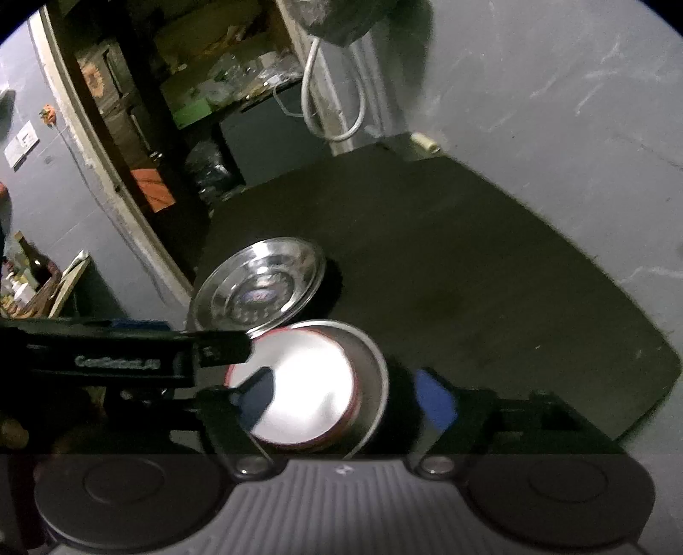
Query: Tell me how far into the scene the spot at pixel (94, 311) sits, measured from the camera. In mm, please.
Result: Roughly 959 mm from the viewpoint.
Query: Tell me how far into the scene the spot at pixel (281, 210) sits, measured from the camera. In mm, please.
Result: Roughly 525 mm from the viewpoint.
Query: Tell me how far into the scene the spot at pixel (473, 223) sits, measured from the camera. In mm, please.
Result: Roughly 359 mm from the viewpoint.
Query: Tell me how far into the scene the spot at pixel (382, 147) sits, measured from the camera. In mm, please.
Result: Roughly 612 mm from the viewpoint.
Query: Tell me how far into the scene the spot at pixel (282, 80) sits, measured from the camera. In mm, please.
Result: Roughly 1090 mm from the viewpoint.
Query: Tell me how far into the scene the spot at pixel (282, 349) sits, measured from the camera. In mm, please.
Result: Roughly 218 mm from the viewpoint.
